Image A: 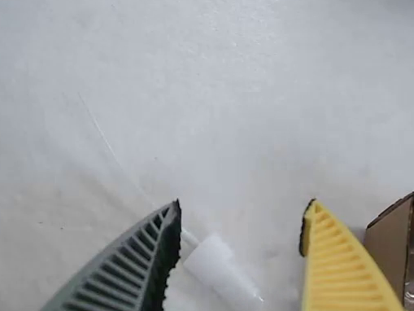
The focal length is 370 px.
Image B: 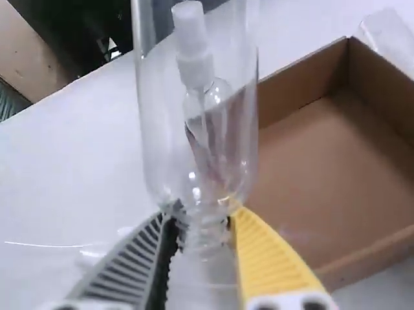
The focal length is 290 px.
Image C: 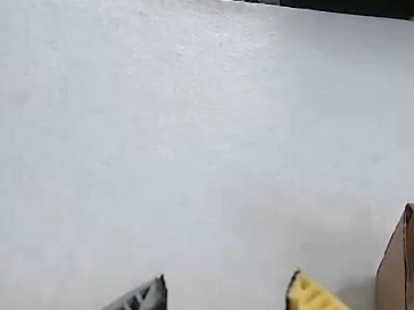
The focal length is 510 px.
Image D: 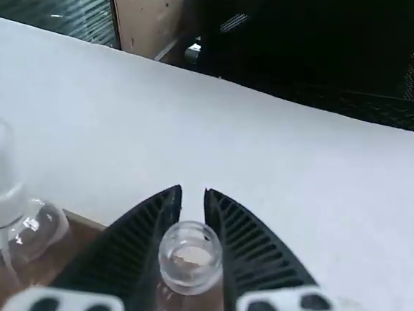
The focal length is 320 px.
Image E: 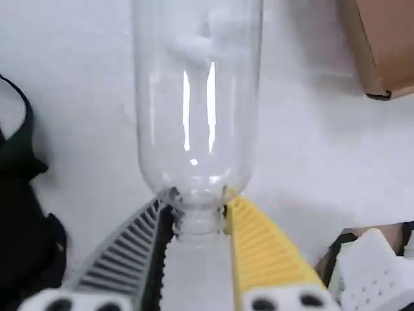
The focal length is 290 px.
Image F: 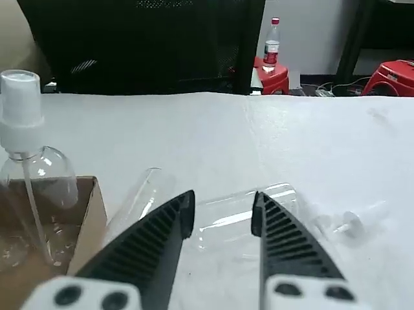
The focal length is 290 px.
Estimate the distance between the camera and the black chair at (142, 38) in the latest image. 523 millimetres.
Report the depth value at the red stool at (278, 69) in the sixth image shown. 1272 millimetres.
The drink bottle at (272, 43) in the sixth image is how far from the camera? 1169 millimetres.
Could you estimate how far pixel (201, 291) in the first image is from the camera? 193 millimetres.
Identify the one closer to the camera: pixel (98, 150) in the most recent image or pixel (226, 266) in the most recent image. Pixel (226, 266) in the most recent image.
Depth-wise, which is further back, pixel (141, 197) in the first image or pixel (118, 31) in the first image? Pixel (118, 31) in the first image.
